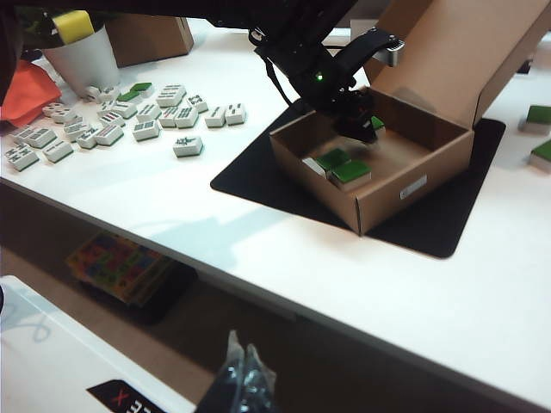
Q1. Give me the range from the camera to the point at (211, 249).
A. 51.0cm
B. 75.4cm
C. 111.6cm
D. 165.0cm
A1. A

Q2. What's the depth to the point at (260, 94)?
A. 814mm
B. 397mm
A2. A

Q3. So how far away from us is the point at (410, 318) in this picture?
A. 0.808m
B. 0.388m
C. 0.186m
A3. B

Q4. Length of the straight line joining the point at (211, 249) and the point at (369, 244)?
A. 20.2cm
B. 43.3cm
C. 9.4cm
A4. A

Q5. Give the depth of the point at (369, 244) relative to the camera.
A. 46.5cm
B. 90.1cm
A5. A

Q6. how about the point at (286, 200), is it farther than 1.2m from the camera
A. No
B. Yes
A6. A

